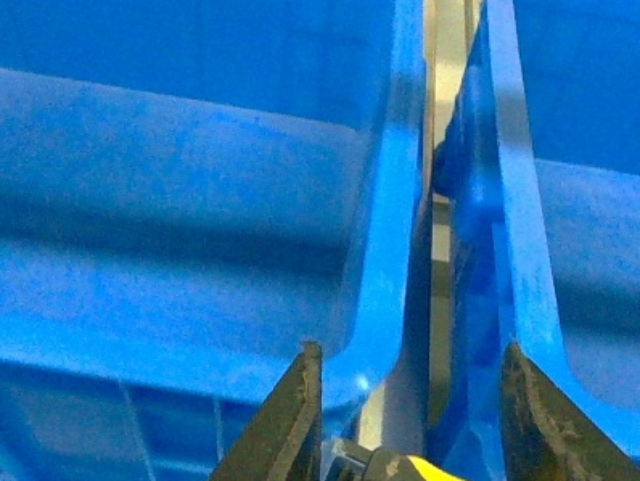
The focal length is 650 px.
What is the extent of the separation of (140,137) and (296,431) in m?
0.435

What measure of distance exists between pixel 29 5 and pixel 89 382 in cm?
36.4

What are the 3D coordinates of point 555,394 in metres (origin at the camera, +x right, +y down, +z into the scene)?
(0.030, 0.020, 0.082)

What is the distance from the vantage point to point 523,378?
0.280ft

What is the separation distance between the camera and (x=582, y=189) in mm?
492

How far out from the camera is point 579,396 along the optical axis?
0.629 ft

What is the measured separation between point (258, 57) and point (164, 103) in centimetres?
8.8

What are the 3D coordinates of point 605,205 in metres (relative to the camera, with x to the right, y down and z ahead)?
(0.219, -0.027, 0.485)

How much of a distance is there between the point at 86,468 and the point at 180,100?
311mm

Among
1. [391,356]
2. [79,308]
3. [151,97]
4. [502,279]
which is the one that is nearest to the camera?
[391,356]

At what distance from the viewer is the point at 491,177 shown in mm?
276

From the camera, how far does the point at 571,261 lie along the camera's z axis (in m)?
0.450

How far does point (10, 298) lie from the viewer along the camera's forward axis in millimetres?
393

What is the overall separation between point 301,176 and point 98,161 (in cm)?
14.4

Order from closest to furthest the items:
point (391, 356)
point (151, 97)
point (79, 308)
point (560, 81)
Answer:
point (391, 356) < point (79, 308) < point (560, 81) < point (151, 97)

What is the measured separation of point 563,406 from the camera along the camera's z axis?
80 millimetres

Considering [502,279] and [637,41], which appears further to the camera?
[637,41]

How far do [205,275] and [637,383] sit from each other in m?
0.280

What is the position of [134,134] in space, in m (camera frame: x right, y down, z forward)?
(-0.137, -0.078, 0.483)

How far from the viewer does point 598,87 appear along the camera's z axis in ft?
1.469

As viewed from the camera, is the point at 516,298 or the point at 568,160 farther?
the point at 568,160

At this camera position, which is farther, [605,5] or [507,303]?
[605,5]

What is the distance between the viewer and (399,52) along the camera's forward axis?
31.8 cm
